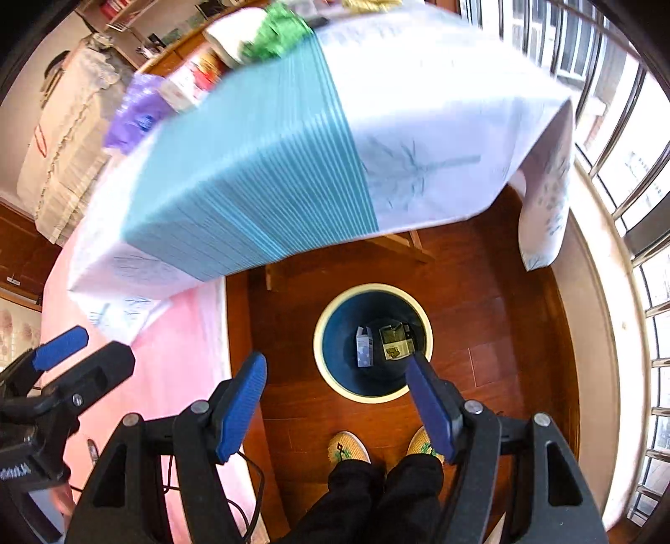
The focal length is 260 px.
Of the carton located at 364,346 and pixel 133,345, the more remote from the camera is the carton located at 364,346.
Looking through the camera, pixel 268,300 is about 850 millimetres away.
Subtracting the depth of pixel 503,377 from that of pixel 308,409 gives 138 millimetres.
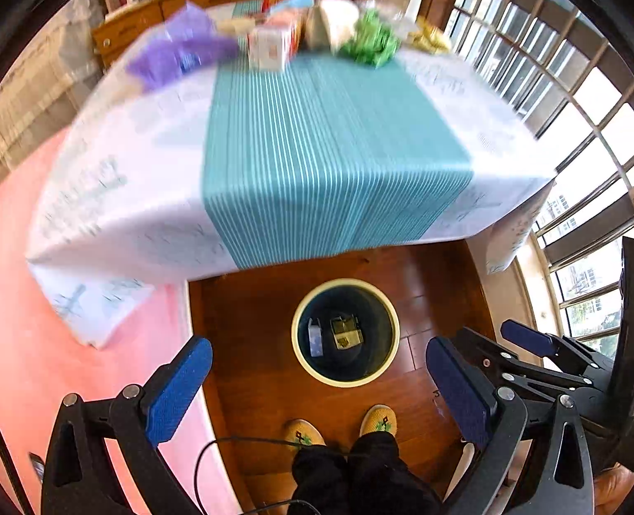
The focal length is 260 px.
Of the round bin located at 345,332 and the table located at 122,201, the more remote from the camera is the round bin.
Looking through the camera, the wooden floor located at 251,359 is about 709 millimetres away.
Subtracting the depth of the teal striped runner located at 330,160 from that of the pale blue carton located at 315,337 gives 548 millimetres.
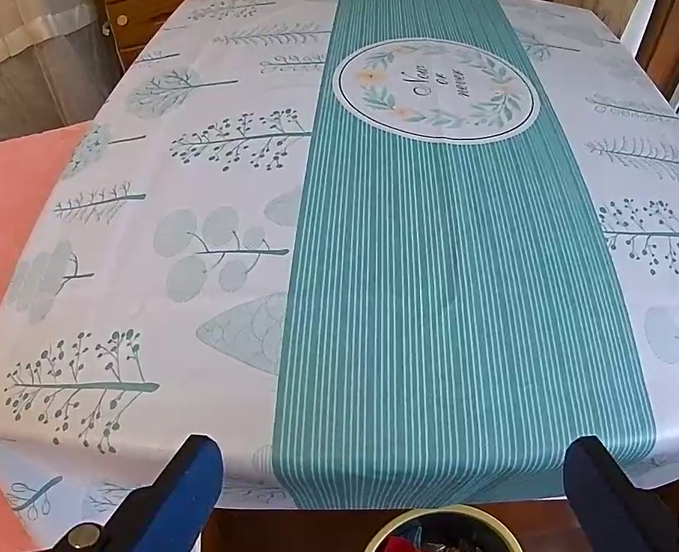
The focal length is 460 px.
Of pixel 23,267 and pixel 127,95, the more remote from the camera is pixel 127,95.
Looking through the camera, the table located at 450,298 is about 281 millimetres away.
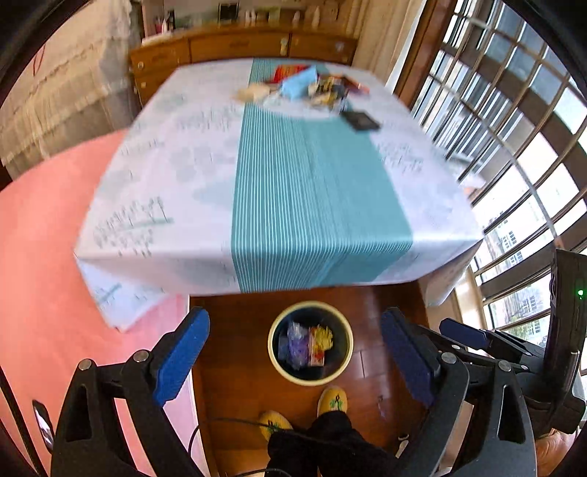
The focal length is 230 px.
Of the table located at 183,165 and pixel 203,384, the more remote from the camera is pixel 203,384.
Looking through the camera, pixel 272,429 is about 584 millimetres away.
